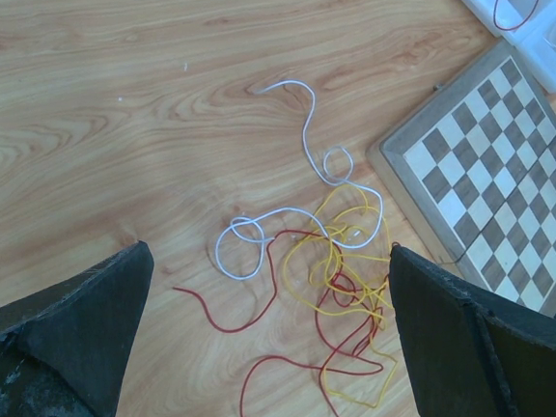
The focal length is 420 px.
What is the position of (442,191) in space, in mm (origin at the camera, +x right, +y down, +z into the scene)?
(170, -18, 434)

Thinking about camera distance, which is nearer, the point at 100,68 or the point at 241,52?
the point at 100,68

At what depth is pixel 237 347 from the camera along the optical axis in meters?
0.34

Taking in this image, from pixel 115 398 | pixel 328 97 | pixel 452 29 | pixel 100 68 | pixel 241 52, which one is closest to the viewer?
pixel 115 398

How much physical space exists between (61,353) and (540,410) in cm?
8.9

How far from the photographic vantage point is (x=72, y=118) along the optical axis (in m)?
0.31

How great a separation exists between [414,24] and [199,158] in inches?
12.80

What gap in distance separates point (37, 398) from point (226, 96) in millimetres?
321

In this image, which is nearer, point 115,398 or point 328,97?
point 115,398

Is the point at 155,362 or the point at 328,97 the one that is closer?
the point at 155,362

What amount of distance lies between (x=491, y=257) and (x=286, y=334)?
0.25 meters

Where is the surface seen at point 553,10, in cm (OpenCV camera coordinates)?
(33.8, -24.3, 50.9)

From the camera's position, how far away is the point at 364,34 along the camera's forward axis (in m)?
0.46

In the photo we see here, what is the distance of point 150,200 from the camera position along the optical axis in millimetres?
324

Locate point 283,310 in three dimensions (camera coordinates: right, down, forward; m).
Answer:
(0.004, 0.087, 0.359)

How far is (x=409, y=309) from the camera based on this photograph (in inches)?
5.05

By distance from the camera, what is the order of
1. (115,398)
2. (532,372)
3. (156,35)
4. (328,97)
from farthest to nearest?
1. (328,97)
2. (156,35)
3. (115,398)
4. (532,372)

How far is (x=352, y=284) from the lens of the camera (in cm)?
38.9

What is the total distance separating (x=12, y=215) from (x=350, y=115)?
31.2 centimetres

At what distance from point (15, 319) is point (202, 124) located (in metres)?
0.29

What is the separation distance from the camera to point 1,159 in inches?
11.13

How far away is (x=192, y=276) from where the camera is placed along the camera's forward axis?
329mm

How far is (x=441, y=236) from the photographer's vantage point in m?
0.42
